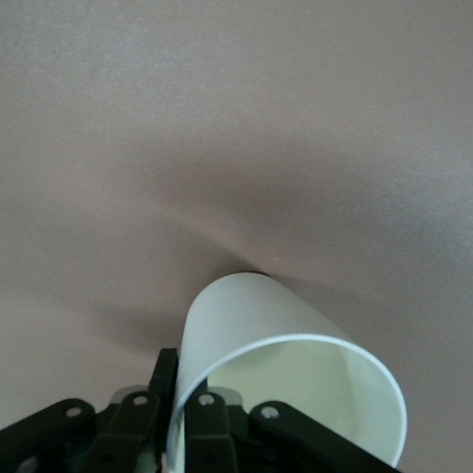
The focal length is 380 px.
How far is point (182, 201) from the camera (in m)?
0.18
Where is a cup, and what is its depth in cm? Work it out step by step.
Position in the image: (258, 344)
Opposite edges: (179, 373), (386, 367)
Size in the image = sqrt((386 - 179)^2 + (373 - 367)^2) = 207 px
Real size ≈ 6.7 cm
Depth = focal length * real size / size in the image = 380 * 6.7 / 207 = 12.3 cm
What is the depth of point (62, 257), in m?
0.20
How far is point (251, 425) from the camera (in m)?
0.11
